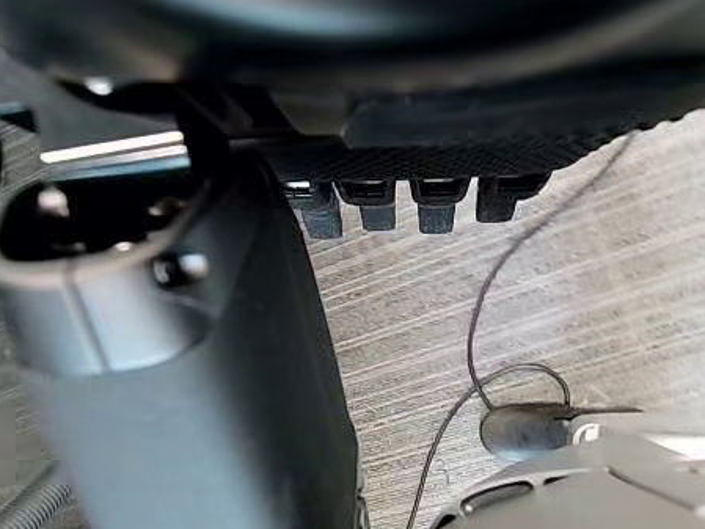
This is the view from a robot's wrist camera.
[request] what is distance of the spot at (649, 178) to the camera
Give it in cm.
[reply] 56.9
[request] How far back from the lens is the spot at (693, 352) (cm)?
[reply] 50.7
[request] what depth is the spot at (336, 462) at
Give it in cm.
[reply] 6.4
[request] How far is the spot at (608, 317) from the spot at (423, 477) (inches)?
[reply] 12.1
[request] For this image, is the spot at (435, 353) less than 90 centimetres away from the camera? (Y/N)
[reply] Y
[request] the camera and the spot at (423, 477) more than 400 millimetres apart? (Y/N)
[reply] Y
